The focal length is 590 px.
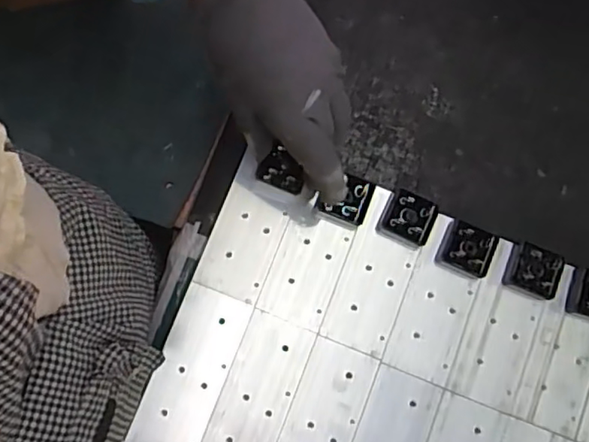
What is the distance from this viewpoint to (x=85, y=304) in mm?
331

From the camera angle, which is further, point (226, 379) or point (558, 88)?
point (558, 88)

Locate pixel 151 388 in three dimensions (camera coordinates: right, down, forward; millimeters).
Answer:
(-100, 117, 407)

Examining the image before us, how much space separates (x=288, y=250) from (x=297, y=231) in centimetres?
1.5

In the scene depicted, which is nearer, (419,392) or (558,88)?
(419,392)

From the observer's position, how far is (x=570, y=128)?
0.498 meters

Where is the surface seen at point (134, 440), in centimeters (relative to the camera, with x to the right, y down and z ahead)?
(-11.0, 15.2, 40.2)

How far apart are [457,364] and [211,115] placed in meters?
0.268

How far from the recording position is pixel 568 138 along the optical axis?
498 millimetres

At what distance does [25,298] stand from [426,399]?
1.023 ft

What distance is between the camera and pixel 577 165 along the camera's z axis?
0.498m

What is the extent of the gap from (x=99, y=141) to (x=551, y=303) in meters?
0.369

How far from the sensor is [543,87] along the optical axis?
501 millimetres

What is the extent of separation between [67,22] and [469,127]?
33.7cm

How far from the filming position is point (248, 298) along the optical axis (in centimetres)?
42.8

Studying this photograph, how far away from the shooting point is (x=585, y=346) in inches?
17.88

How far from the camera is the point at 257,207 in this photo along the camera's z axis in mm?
439

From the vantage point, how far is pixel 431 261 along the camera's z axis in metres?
0.451

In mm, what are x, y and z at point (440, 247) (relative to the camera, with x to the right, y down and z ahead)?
(110, 20, 451)

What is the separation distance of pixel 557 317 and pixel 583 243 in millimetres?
76
